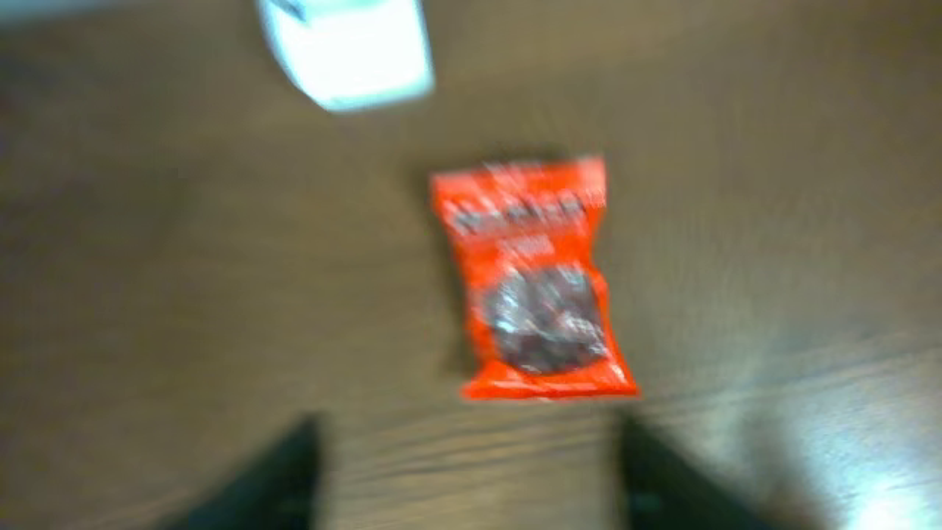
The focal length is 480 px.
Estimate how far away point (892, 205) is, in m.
0.349
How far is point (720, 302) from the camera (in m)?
0.343
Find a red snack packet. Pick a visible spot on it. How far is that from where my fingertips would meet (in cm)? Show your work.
Where the fingertips would meet: at (468, 435), depth ≈ 9.5 cm
Red snack packet: at (518, 211), depth ≈ 32.2 cm
Ahead = object depth − fingertip depth = 32.2 − 9.5 = 22.7 cm
Right of the fingertips ≈ 3.2 cm
Down from the fingertips ≈ -7.1 cm
Total distance = √(ahead² + right² + down²) = √(22.7² + 3.2² + (-7.1)²) = 24.0 cm
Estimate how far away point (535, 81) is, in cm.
37.0
